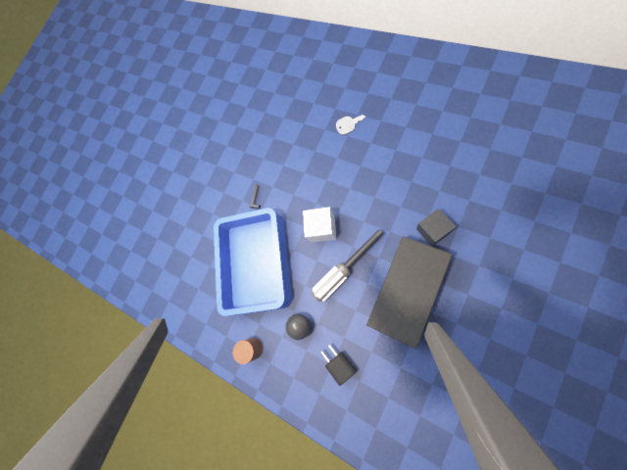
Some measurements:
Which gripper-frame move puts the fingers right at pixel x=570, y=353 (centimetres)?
right 29.2 cm; down 18.0 cm; forward 11.8 cm
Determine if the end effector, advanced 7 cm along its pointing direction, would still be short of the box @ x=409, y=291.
yep
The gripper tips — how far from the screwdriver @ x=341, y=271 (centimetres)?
26.4 cm
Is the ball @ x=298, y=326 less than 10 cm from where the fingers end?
nope
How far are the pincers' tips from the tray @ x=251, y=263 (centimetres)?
32.7 cm
